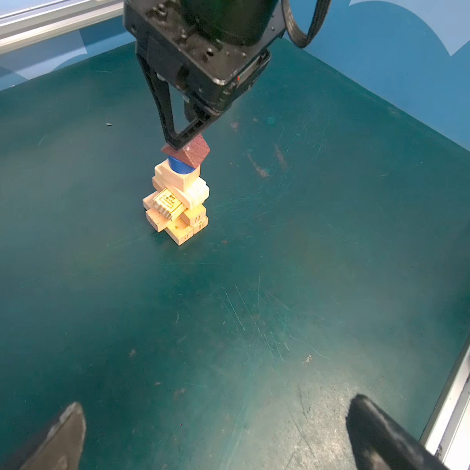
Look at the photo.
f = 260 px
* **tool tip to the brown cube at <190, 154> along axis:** 19.7 cm
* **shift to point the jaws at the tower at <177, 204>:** 3.7 cm to the left / 0.9 cm up
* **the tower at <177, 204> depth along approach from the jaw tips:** 22.2 cm
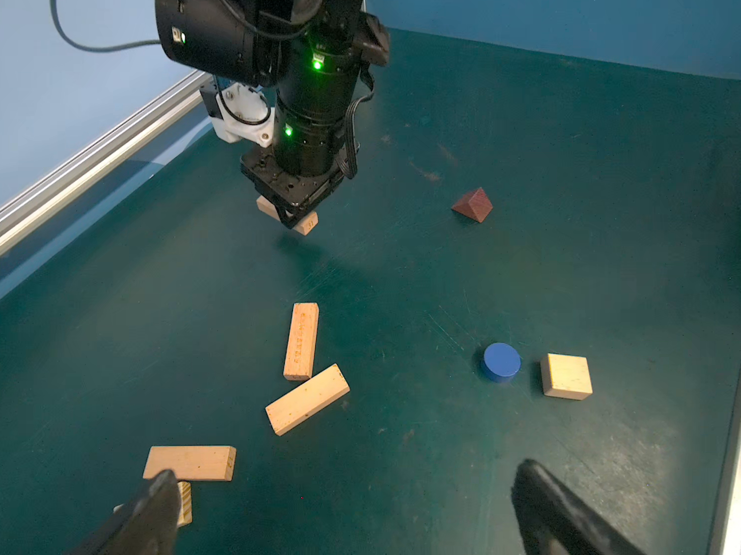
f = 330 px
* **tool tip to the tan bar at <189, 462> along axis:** 13.6 cm
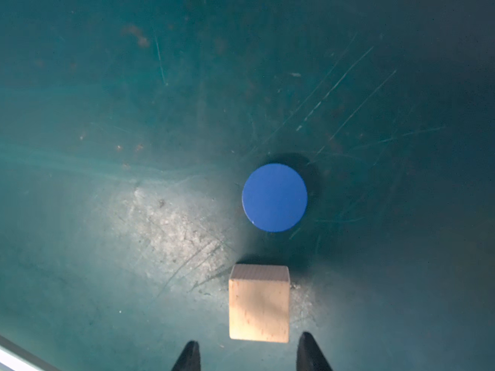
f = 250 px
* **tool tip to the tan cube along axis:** 2.8 cm
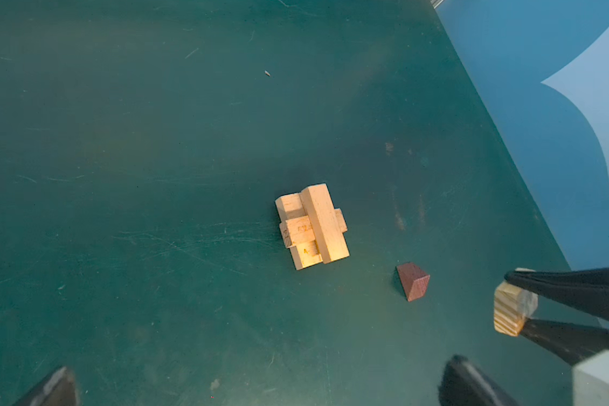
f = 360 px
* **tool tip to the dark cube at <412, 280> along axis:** 26.6 cm
